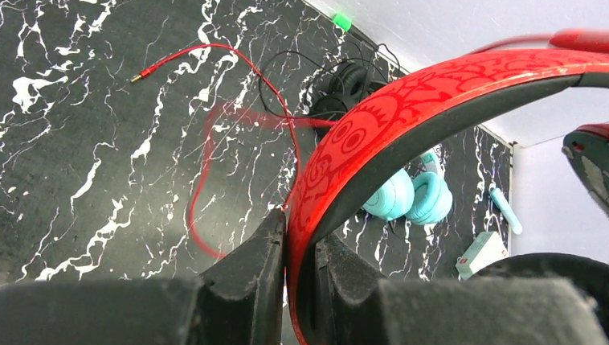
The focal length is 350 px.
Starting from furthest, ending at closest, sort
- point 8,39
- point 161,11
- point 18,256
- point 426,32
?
1. point 426,32
2. point 161,11
3. point 8,39
4. point 18,256

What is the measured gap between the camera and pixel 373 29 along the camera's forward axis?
64.4 cm

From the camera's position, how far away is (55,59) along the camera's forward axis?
38.3cm

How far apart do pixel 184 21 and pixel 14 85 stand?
214 mm

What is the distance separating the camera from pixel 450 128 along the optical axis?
0.099 meters

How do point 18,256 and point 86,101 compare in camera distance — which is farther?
point 86,101

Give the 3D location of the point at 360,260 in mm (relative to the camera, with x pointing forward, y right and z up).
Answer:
(92, 15, -23)

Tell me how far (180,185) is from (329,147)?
344mm

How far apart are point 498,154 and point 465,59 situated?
793 millimetres

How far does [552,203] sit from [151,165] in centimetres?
78.7

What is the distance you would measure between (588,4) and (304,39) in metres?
0.424

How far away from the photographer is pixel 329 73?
587 millimetres

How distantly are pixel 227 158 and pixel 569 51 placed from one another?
39.8cm

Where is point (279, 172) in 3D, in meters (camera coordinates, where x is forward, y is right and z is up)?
(0.493, -0.036, 0.000)

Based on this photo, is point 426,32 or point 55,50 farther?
point 426,32

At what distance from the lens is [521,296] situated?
0.032 metres

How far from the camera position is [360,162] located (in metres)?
0.099

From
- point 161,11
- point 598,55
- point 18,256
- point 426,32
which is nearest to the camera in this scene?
point 598,55

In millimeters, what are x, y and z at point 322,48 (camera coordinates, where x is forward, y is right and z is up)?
(593, 31, 210)

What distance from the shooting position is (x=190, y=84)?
457 mm

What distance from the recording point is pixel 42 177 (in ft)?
1.150

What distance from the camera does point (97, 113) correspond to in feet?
1.282
